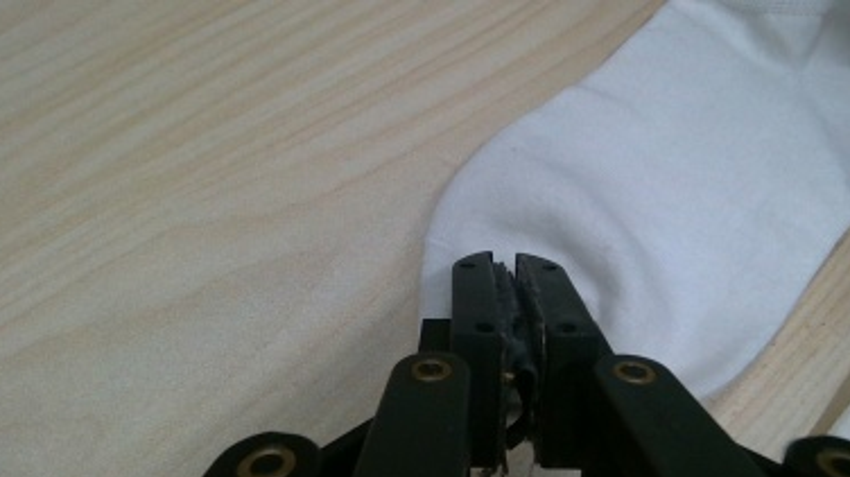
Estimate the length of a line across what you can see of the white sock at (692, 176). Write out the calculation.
Real span ~ 8.2 cm
Opposite edges: (584, 82), (808, 278)
Span in the image = sqrt((808 - 584)**2 + (278 - 82)**2) = 298 px
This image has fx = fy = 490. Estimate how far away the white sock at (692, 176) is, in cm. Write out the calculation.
Depth = focal length * real span / span in the image = 490 * 8.2 / 298 = 13.5 cm
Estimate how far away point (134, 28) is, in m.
0.139
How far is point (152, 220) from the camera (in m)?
0.117
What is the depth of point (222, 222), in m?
0.119
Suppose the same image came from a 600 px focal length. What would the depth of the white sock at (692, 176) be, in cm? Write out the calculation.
Depth = focal length * real span / span in the image = 600 * 8.2 / 298 = 16.5 cm
